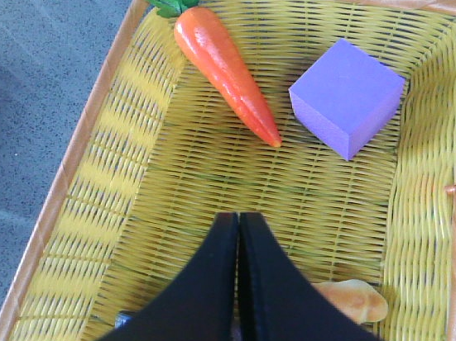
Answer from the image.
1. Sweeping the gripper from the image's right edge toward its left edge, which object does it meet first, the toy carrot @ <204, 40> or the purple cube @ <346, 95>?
the purple cube
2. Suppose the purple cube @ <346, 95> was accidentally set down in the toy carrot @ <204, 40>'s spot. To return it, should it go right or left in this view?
right
